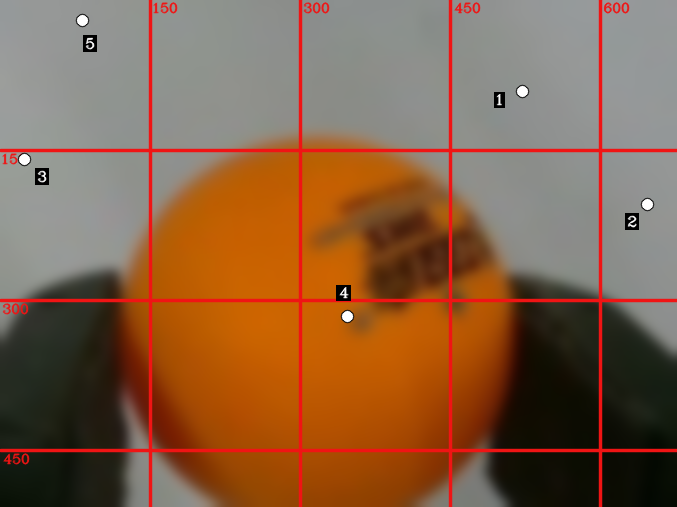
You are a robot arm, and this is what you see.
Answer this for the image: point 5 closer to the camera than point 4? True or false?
False.
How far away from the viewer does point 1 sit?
Maybe 224 millimeters.
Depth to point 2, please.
That's 229 millimeters.
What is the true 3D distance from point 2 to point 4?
About 172 millimeters.
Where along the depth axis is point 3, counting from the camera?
Roughly 197 millimeters.
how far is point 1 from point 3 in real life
110 millimeters
